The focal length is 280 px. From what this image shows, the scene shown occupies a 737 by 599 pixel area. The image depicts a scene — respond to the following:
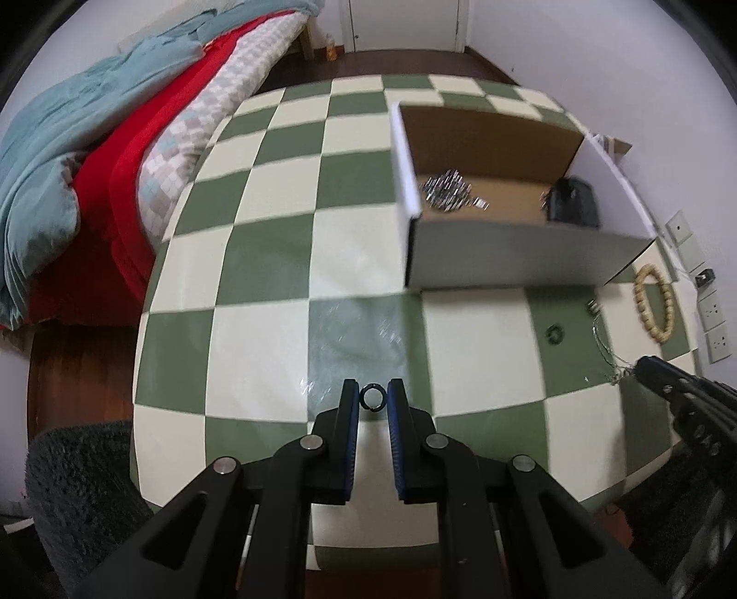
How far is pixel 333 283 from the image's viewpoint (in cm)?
19.1

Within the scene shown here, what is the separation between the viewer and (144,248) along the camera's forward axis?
0.297 m

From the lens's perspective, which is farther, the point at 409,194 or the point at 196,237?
the point at 196,237

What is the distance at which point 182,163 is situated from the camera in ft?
0.926

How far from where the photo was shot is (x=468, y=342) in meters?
0.171

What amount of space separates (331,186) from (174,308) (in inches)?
6.68

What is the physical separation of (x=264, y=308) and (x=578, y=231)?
0.204 metres

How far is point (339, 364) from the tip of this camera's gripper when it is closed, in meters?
0.044

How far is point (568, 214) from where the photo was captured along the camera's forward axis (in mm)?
169

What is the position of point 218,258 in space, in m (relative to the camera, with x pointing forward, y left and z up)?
(0.207, 0.126, 0.045)

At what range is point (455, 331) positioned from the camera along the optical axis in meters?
0.174

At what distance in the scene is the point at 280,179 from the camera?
237mm

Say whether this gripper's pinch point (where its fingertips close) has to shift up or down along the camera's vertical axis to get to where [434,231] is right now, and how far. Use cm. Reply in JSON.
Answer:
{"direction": "up", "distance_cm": 7.4}

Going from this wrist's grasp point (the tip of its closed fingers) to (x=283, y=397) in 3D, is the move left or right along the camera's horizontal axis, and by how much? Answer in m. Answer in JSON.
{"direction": "left", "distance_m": 0.053}

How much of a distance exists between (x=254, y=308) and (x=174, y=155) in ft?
1.004

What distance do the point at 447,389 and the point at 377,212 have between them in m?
0.142

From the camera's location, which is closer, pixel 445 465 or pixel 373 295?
pixel 445 465

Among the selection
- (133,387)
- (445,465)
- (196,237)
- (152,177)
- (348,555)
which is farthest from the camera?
(152,177)

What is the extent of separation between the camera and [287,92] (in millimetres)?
325

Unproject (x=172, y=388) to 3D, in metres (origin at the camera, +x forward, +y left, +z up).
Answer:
(0.167, 0.147, -0.056)

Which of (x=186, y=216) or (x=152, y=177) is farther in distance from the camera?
(x=152, y=177)

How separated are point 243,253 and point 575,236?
23.2cm

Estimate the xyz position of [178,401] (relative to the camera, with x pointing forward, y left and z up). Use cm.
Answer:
(16.3, 13.9, -6.4)

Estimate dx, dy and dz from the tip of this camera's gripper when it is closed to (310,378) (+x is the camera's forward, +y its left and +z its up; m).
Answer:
(0.037, 0.037, -0.006)

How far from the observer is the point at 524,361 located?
0.163 metres

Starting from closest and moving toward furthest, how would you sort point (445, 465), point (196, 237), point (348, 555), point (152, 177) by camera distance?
point (445, 465)
point (348, 555)
point (196, 237)
point (152, 177)

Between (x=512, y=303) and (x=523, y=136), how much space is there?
0.475ft
